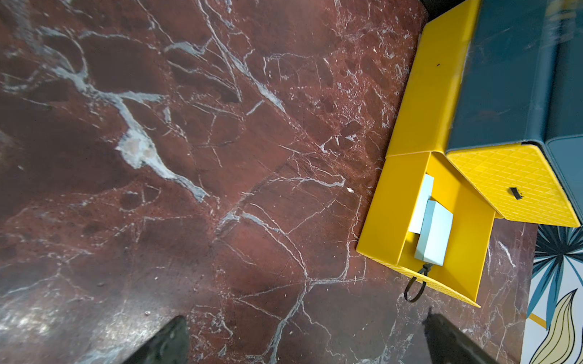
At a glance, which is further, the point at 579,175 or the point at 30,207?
the point at 579,175

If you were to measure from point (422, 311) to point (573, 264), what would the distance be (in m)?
0.593

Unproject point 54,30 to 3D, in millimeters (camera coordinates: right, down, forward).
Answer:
(-143, -86, 159)

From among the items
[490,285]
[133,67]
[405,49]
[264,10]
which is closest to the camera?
[133,67]

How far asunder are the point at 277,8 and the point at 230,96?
9.6 cm

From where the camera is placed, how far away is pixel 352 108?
28.0 cm

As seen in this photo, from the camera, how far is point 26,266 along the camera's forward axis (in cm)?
15.0

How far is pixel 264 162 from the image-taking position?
225 mm

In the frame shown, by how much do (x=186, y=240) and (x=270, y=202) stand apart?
0.247 ft

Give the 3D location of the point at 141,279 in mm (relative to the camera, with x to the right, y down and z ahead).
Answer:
(-105, 65, 178)

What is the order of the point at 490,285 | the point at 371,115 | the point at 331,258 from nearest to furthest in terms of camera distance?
the point at 331,258 → the point at 371,115 → the point at 490,285

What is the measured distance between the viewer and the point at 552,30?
202 millimetres

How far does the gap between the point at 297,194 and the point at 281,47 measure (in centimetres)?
13.4

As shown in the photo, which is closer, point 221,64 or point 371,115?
point 221,64

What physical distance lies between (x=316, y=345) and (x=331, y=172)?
0.173 m

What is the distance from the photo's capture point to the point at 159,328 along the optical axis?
182mm

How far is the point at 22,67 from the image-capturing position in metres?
0.152

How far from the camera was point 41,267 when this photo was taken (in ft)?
0.504

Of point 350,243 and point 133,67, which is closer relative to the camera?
point 133,67

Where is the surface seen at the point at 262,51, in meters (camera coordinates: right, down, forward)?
(-0.026, -0.111, 0.226)

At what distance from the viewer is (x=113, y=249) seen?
0.559ft

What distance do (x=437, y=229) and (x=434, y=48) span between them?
0.225m

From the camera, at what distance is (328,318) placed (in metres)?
0.259
